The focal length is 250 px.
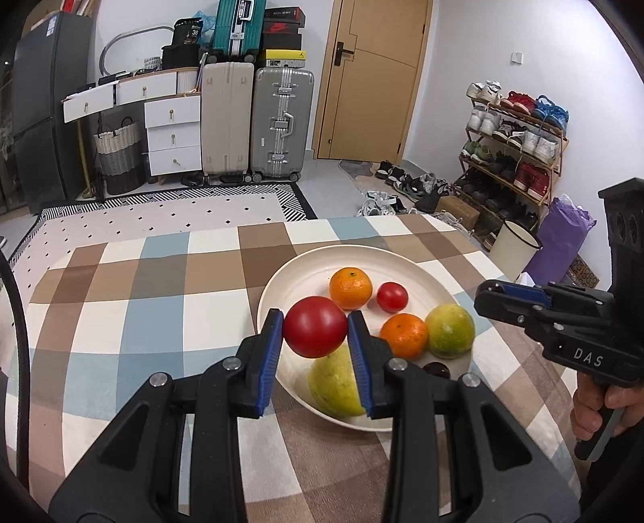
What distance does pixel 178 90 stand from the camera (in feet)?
3.337

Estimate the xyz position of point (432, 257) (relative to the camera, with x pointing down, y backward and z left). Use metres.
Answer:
(0.008, -0.332, -0.172)

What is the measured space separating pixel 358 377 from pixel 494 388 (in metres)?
0.203

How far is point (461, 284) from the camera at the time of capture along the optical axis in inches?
11.51

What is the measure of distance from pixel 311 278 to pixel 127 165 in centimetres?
159.1

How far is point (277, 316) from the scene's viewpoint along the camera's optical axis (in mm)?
114

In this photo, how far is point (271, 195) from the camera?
138.0 cm

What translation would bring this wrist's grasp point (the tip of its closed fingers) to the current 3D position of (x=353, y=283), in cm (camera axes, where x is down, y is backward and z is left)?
(-0.6, -8.8, -3.5)

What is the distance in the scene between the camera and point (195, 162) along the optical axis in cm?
131.9

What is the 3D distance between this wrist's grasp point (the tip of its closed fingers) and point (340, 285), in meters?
0.092

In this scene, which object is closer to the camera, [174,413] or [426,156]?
[174,413]

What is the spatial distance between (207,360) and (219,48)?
152.5 cm

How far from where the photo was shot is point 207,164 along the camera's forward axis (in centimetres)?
134.8

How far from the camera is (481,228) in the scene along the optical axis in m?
1.329

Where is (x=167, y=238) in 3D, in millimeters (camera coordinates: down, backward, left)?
(-17, -283, 193)

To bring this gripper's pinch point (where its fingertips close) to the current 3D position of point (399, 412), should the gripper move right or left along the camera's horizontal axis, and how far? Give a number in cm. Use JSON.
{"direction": "right", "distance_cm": 2.5}

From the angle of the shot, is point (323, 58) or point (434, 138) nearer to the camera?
point (323, 58)

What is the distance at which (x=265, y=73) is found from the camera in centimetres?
109.5

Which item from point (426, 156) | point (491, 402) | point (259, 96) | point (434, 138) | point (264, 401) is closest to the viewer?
point (491, 402)

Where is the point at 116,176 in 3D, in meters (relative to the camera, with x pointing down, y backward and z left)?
(-0.478, -1.140, 1.256)

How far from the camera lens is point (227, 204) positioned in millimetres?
1248

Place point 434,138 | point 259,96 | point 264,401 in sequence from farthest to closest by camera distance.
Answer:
point 434,138 → point 259,96 → point 264,401

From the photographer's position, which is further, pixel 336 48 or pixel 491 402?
pixel 336 48

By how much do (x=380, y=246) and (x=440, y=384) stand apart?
272mm

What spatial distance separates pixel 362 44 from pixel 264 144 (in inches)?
49.88

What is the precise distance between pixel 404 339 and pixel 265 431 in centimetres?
12.7

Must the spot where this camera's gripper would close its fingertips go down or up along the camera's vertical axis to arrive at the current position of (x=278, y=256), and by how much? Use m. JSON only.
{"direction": "up", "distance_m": 0.029}
